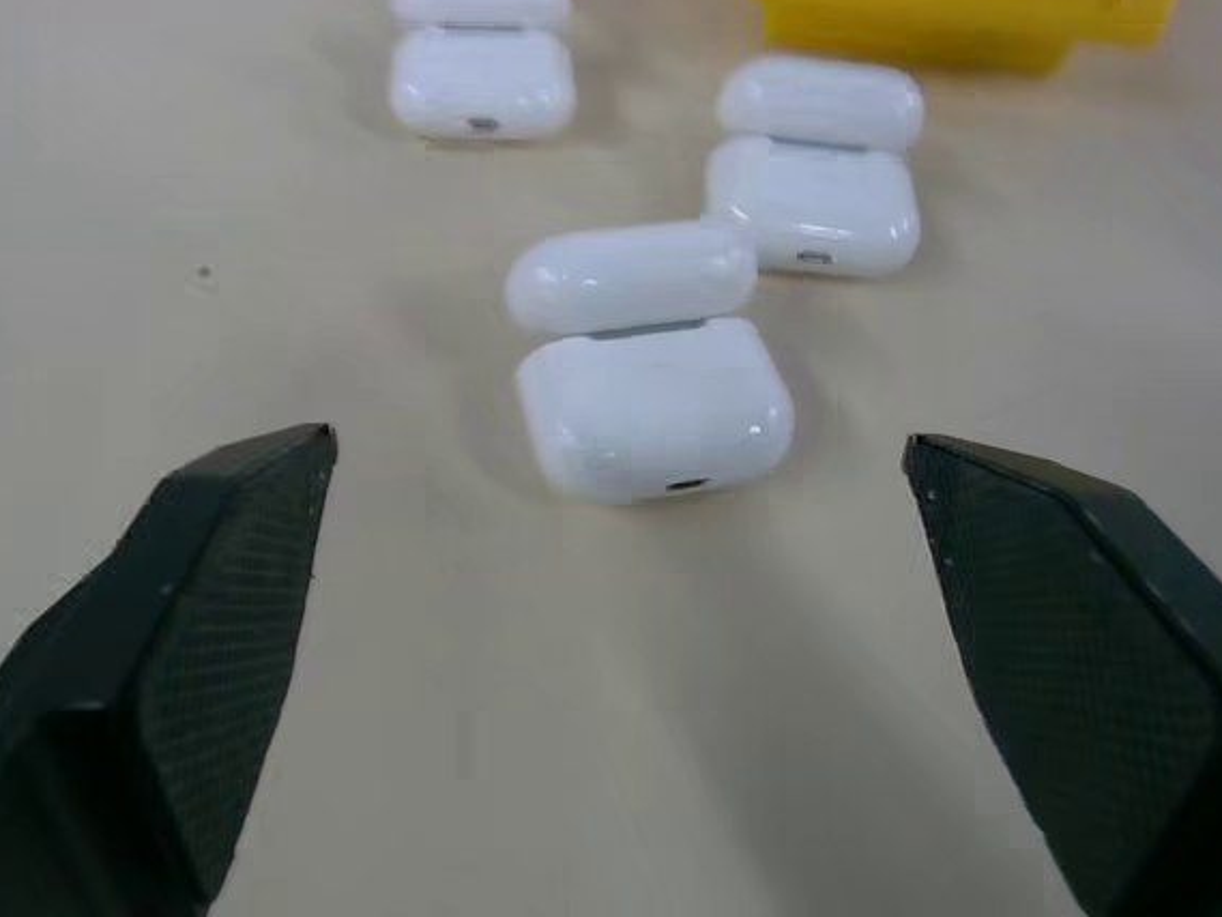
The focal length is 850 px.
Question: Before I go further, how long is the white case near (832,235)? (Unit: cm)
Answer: ~5.1cm

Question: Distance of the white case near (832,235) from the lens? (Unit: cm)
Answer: ~20.2cm

